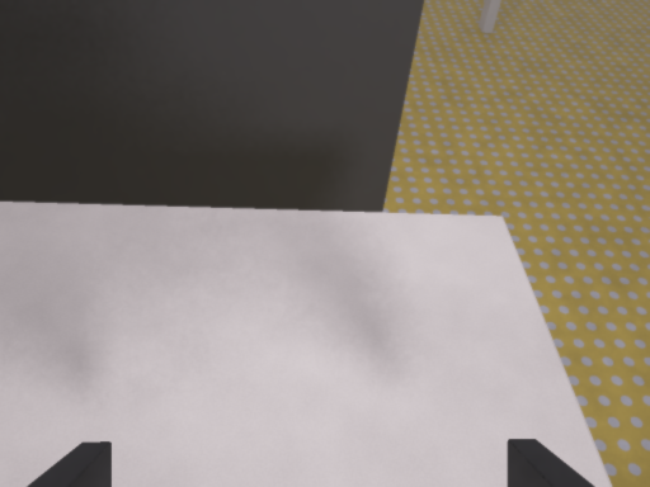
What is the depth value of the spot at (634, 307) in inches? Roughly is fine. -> The depth is 44 inches.
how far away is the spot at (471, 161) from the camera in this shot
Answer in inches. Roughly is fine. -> 56 inches, roughly.
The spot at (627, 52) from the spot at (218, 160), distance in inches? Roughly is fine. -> About 74 inches, straight-line.
